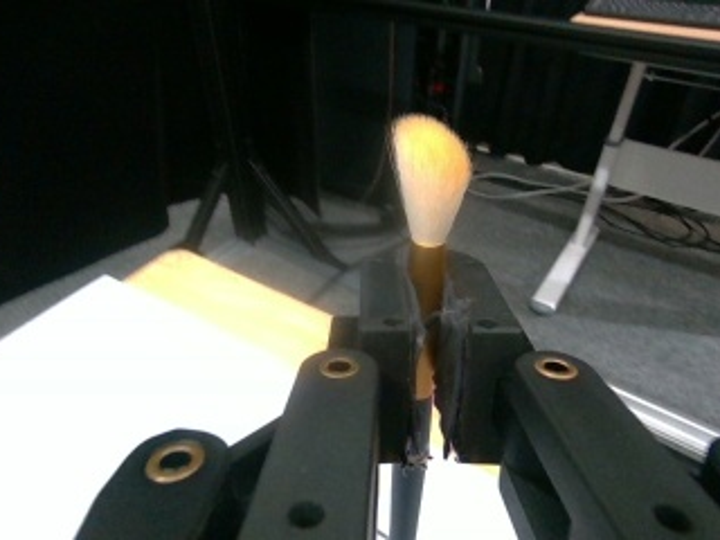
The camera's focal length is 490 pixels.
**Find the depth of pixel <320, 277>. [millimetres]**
1526 millimetres.

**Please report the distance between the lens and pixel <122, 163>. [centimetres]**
124.4 centimetres.

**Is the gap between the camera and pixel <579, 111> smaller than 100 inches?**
Yes.

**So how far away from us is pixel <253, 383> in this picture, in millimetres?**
445 millimetres.

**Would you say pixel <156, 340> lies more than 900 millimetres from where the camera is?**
No.

